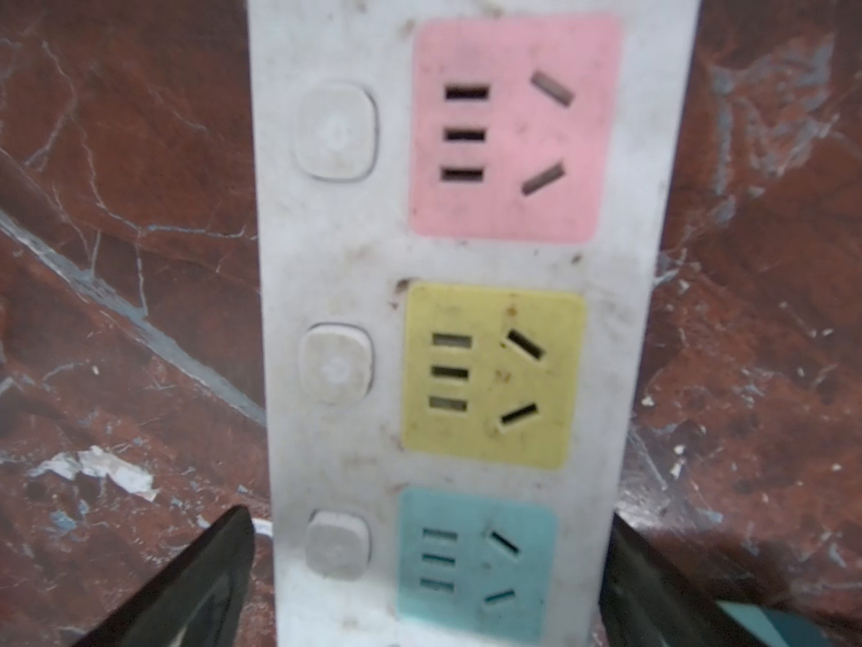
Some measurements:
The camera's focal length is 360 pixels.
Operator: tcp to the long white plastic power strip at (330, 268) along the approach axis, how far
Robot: About 0.008 meters, forward only.
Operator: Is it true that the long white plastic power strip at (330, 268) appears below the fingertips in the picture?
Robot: No.
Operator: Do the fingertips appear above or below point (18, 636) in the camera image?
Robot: In the camera image, the fingertips are above point (18, 636).
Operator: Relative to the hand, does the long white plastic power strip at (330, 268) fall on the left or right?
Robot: For the long white plastic power strip at (330, 268), it's left.
